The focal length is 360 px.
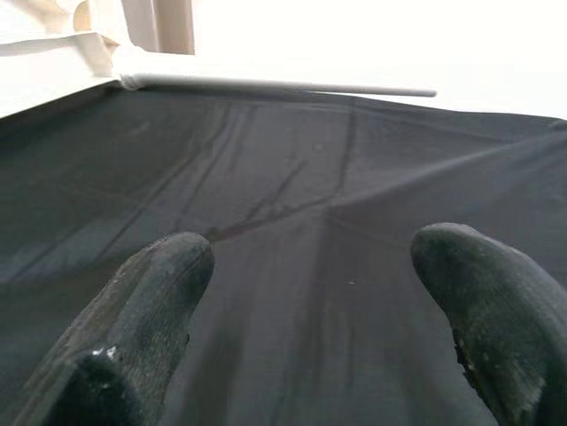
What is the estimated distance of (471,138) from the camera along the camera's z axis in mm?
416

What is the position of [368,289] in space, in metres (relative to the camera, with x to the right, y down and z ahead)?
(0.050, 0.048, 0.209)

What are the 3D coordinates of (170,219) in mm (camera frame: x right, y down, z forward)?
(-75, 8, 241)

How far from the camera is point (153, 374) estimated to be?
0.220ft

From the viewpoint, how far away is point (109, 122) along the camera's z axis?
1.174ft

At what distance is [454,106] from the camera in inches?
20.15

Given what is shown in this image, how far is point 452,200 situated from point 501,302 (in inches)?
10.12

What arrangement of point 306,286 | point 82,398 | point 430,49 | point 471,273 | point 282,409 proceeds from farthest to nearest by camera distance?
point 430,49 → point 306,286 → point 282,409 → point 471,273 → point 82,398

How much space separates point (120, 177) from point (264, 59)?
1.089 ft

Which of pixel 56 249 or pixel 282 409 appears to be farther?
pixel 56 249

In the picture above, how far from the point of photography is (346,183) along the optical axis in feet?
1.009

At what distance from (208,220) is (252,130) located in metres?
0.166

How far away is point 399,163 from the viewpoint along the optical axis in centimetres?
35.1

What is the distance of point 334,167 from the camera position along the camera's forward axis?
0.332 meters

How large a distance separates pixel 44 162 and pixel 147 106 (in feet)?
0.478

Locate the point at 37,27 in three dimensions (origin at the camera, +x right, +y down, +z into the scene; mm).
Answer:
(-211, -155, 309)

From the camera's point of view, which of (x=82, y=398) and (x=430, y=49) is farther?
(x=430, y=49)

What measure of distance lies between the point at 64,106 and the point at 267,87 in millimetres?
246

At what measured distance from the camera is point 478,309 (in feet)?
0.244

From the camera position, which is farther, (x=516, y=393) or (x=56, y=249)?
(x=56, y=249)

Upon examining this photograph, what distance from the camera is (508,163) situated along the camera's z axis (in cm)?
37.3

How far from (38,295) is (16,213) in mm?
83

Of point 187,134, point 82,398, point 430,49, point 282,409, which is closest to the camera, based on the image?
point 82,398
